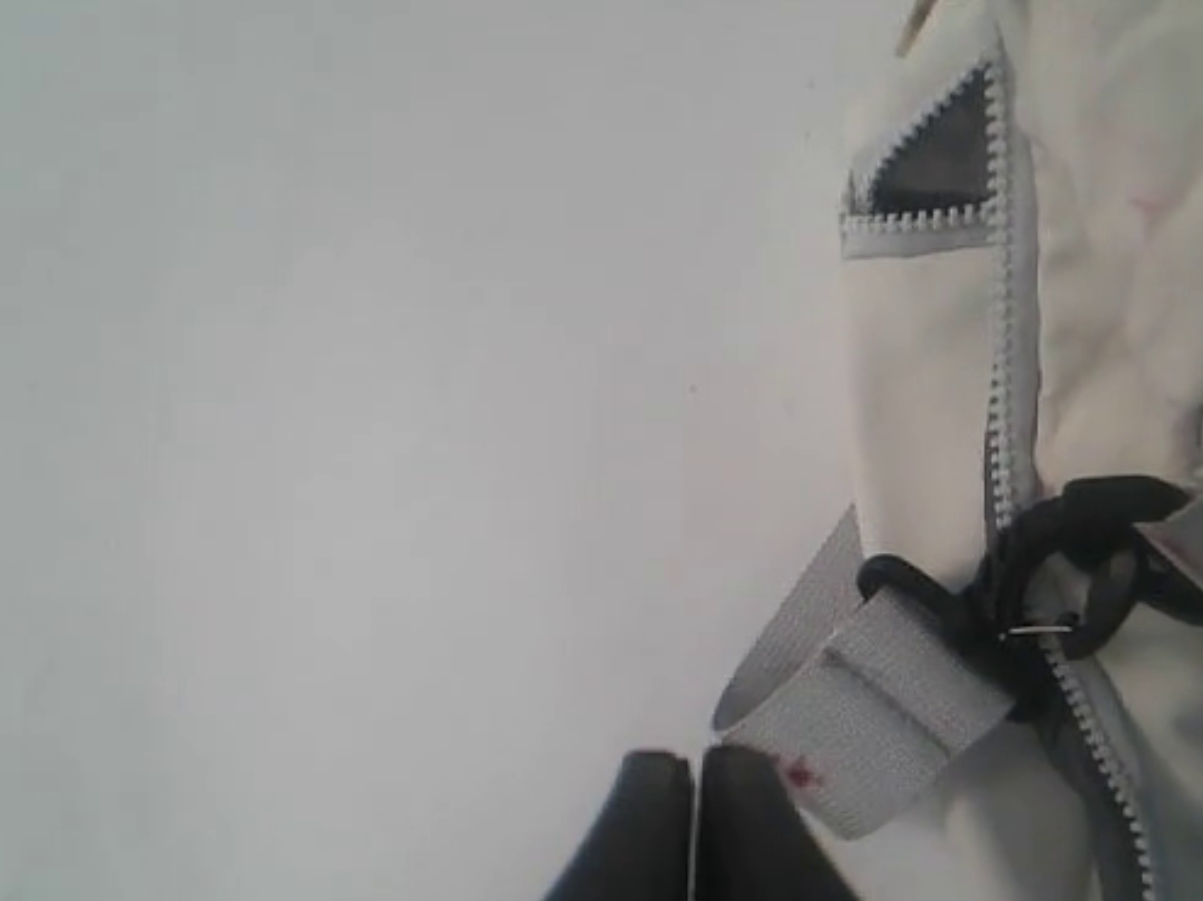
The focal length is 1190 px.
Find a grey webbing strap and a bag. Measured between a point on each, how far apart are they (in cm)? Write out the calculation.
Grey webbing strap: at (846, 690), depth: about 26.8 cm
Bag: at (1111, 669), depth: about 25.4 cm
Offset across the image: about 5.4 cm
Depth offset = 26.8 - 25.4 = 1.4 cm
Total distance = sqrt(offset across the image^2 + depth offset^2) = sqrt(5.4^2 + 1.4^2) = 5.6 cm
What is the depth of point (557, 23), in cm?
31.8
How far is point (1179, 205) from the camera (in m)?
0.182
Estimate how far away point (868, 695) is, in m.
0.268
